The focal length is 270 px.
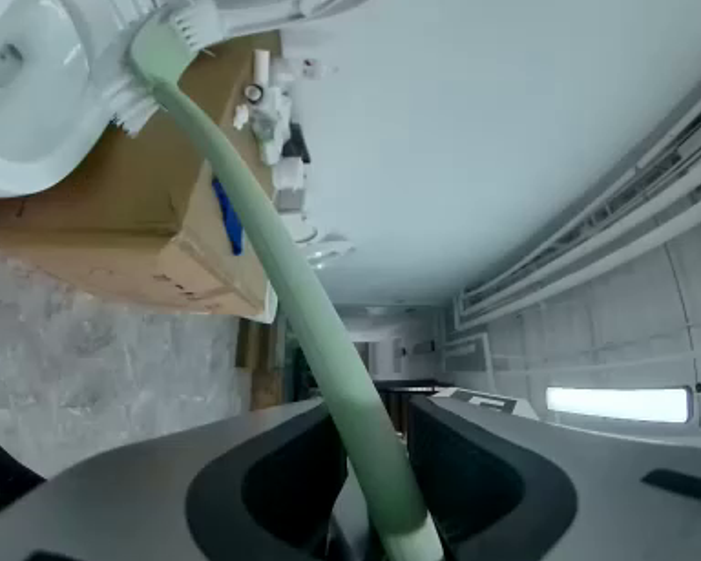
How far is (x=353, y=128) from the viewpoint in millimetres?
1121

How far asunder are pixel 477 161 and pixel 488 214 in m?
0.538

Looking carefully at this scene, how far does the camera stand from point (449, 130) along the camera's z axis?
1.101 m

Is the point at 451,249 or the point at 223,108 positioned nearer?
the point at 223,108

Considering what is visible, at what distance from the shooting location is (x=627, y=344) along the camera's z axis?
4.346 feet

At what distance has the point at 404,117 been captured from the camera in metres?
1.056

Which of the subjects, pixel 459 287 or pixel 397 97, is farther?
pixel 459 287

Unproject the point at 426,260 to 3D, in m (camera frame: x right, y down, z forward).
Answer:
(0.660, -0.172, 2.338)

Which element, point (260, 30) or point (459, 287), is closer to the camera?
point (260, 30)

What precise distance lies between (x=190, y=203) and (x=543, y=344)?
2663mm

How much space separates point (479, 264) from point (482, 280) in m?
0.442

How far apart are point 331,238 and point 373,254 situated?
0.434m

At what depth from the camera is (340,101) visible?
0.989m

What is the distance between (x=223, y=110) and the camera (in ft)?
1.657

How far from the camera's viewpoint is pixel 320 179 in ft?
4.729

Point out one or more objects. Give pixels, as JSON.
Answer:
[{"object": "pale green brush handle", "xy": [287, 280]}]

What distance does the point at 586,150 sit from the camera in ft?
3.567

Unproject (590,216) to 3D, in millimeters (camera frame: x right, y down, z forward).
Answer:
(1678, -431, 1489)
